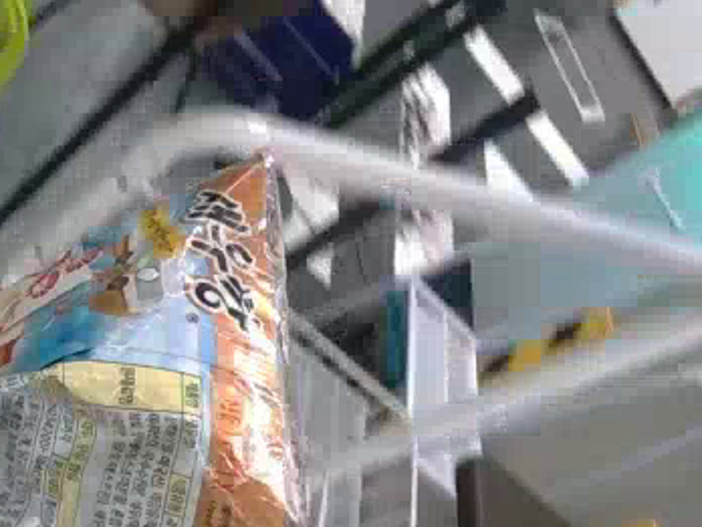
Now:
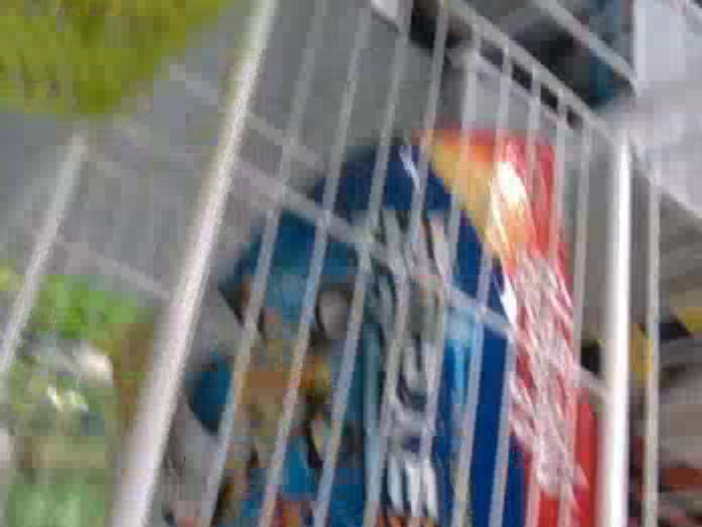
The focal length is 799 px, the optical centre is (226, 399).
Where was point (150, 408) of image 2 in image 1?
out of view
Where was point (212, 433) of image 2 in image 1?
out of view
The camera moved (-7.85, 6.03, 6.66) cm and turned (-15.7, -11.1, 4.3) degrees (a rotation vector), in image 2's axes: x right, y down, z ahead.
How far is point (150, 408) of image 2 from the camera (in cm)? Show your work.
Match in image 1: out of view, so can't triangulate
Depth ≈ 26.9 cm
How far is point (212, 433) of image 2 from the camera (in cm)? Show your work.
Match in image 1: out of view, so can't triangulate
Depth ≈ 46.9 cm
